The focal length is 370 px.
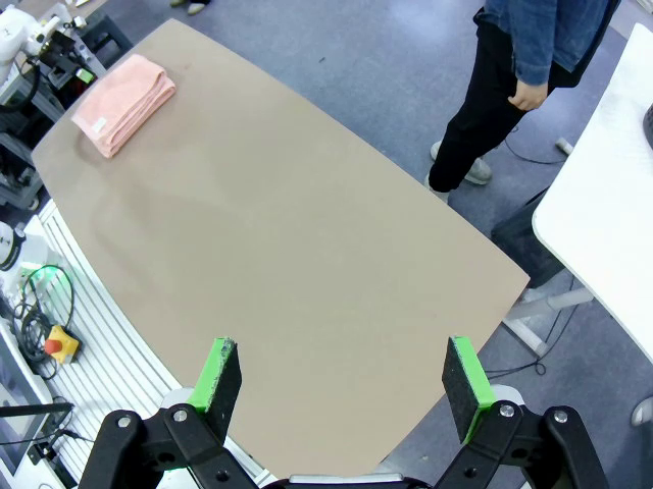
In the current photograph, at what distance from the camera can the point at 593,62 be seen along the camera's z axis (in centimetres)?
180.2

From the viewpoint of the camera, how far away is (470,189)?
1.644m

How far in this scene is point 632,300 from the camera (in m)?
0.611

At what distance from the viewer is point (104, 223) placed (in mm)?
736

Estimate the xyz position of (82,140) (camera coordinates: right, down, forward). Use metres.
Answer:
(-0.659, -0.298, 0.809)

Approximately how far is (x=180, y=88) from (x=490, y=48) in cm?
78.3

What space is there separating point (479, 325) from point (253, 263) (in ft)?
1.431

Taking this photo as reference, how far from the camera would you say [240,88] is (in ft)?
2.629

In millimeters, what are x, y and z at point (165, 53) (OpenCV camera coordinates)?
(-451, -552, 861)

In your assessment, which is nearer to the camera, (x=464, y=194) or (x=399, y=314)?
(x=399, y=314)

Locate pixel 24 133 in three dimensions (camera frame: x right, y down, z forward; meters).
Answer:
(-1.784, -0.691, 1.572)

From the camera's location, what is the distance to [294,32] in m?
1.964

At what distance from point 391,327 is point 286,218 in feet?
0.933

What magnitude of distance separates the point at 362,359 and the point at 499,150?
1.502 meters

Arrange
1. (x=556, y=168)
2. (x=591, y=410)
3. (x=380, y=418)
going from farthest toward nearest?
(x=556, y=168) > (x=591, y=410) > (x=380, y=418)

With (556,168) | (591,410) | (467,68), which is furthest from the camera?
(467,68)

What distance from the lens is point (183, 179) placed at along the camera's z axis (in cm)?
74.7

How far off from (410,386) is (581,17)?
0.854 m

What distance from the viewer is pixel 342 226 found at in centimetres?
69.6

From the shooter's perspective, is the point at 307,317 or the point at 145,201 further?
the point at 145,201

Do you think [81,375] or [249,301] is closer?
[249,301]

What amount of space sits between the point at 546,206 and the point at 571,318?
1.103m

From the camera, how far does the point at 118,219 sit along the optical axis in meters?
0.736
